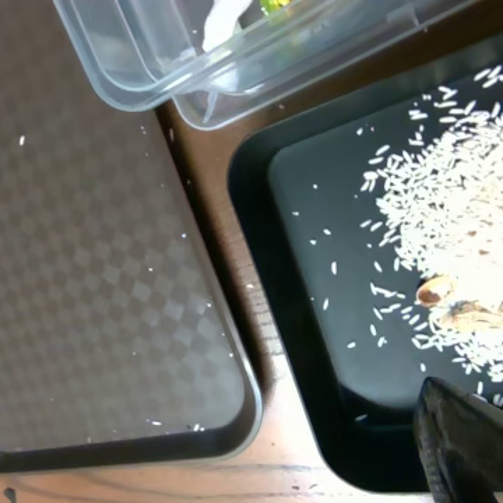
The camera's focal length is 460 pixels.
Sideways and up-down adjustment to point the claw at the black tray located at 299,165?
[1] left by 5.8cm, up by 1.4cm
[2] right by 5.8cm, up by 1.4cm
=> [2]
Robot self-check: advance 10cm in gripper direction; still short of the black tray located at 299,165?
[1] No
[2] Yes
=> [2]
